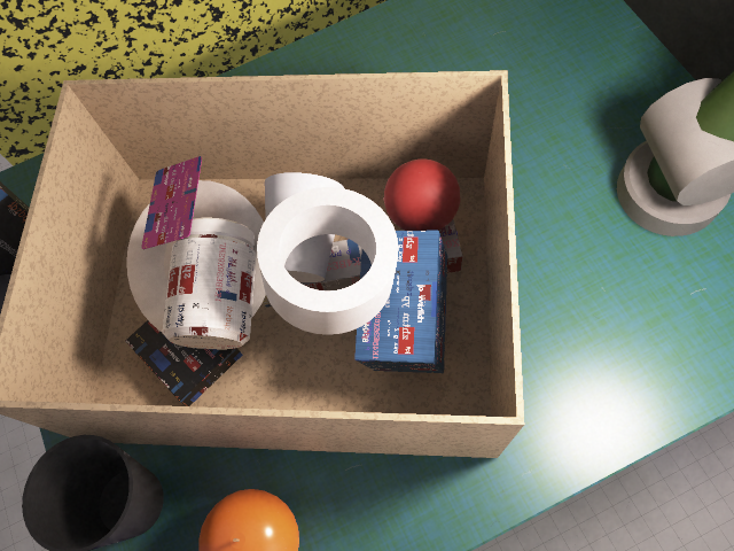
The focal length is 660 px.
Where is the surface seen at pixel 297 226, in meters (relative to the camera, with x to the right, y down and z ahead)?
(-0.057, -0.040, 0.542)

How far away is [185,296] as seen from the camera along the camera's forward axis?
540mm

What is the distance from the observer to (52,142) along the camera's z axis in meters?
0.57

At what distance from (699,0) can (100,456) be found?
74.0 centimetres

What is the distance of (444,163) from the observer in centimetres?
69.5

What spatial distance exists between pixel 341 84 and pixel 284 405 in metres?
0.30

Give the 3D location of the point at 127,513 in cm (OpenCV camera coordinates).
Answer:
(-18.8, 18.7, 51.4)

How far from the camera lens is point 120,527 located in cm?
51.3

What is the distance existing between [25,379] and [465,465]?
1.273ft

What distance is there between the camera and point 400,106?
609mm

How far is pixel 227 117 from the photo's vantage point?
2.084 ft

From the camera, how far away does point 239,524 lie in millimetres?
528

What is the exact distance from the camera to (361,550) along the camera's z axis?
585 mm

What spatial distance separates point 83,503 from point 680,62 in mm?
778

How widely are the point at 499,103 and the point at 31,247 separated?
417 mm

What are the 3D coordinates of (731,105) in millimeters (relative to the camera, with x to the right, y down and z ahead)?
(301, -141, 552)

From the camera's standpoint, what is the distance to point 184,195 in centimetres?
58.3

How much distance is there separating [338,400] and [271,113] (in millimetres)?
282
